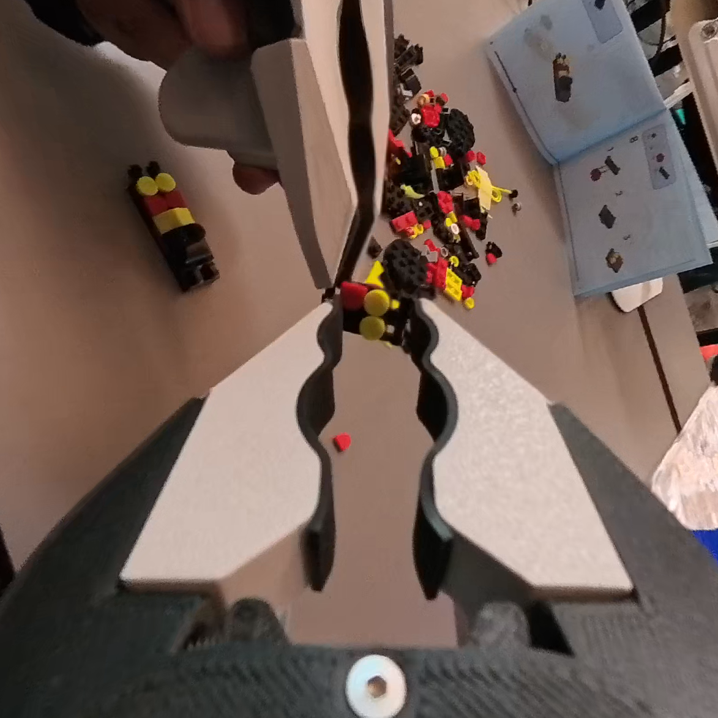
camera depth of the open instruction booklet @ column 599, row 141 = 435 millimetres
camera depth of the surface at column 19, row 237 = 181 millimetres
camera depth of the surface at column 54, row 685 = 56 millimetres
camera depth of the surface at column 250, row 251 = 239 millimetres
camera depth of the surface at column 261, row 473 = 80 millimetres
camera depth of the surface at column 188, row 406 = 95 millimetres
